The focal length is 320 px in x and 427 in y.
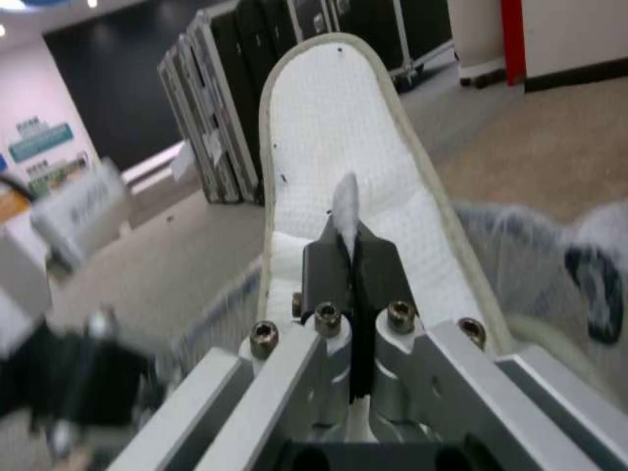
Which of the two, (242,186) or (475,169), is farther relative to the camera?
(242,186)

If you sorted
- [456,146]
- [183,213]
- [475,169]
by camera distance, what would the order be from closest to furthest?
1. [475,169]
2. [456,146]
3. [183,213]

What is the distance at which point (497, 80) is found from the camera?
1778 millimetres

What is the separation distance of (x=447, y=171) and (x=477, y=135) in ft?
0.915

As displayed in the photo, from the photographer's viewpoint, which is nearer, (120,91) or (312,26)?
(312,26)

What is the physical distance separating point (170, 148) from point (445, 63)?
415.2cm

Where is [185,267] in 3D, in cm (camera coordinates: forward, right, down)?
(132.7, -53.4, 10.4)

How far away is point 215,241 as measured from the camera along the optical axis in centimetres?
141.5

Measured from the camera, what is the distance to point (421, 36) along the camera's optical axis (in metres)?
2.473

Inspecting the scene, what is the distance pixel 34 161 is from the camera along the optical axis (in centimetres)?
449.9

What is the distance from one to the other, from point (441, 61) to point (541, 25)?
64.06 inches

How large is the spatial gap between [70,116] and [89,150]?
40.4 centimetres

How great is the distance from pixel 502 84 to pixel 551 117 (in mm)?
679

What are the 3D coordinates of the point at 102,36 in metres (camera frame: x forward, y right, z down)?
(4.548, -3.027, -2.129)

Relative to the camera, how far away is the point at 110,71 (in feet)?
15.244

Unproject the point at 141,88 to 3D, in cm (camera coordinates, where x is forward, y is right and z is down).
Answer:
(483.2, -261.6, -166.1)

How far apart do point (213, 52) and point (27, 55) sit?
4.692m

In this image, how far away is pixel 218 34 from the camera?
54.04 inches

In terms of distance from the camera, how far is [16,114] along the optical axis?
14.295 ft

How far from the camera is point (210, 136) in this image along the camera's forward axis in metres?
1.660

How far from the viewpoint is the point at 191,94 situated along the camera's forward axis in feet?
5.345

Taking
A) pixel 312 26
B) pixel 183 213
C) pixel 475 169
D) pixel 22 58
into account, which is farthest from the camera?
pixel 22 58

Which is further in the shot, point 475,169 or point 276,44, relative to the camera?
point 276,44
